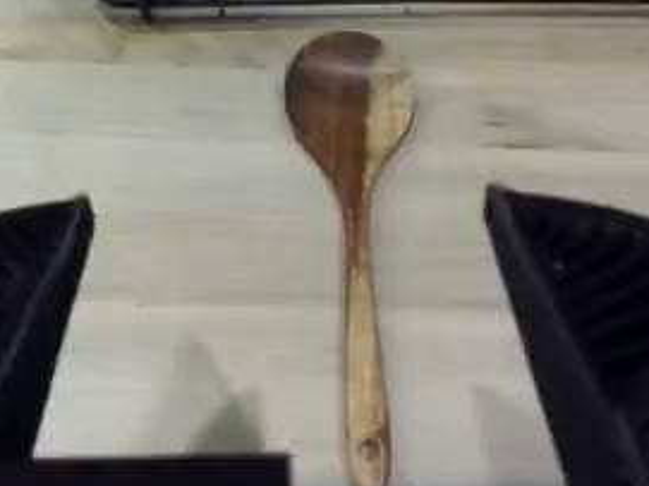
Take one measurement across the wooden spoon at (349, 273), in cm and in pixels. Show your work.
Actual size ≈ 22.6 cm
Edges: (349, 34), (349, 470)
Apparent size = 470 − 34 = 436 px
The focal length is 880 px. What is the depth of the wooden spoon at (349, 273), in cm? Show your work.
Depth = focal length × actual size ÷ apparent size = 880 × 22.6 ÷ 436 = 45.6 cm
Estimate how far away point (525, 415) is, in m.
0.411
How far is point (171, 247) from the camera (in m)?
0.444
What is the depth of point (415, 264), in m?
0.444
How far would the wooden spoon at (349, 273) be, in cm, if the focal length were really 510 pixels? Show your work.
Depth = focal length × actual size ÷ apparent size = 510 × 22.6 ÷ 436 = 26.4 cm
